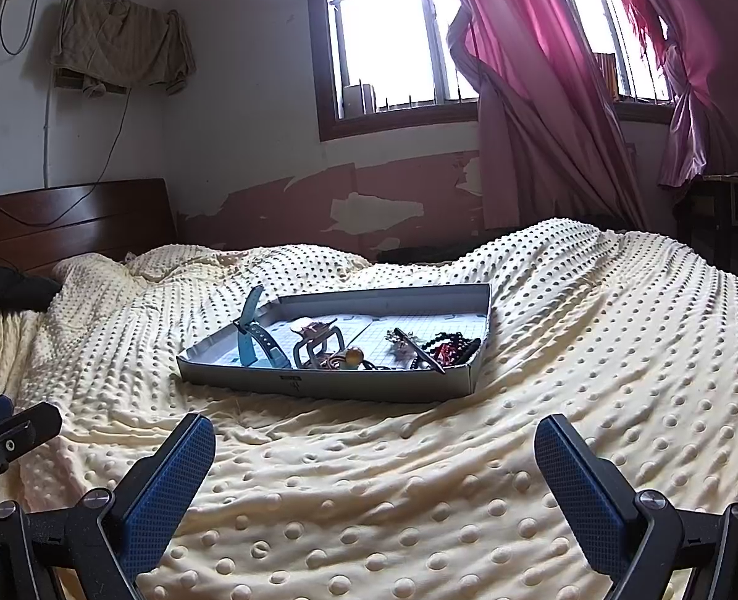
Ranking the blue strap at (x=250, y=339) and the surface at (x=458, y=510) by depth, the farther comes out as the blue strap at (x=250, y=339).
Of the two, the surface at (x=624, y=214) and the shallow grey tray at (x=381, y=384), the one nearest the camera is the shallow grey tray at (x=381, y=384).
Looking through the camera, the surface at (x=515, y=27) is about 1022 mm away.
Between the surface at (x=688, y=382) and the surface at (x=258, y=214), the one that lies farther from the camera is the surface at (x=258, y=214).
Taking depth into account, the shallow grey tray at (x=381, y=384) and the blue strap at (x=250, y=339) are 158 mm apart.
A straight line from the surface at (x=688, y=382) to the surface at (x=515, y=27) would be 1355 mm long.
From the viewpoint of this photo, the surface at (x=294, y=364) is 413 mm away.
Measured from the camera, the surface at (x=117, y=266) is 967 mm away.
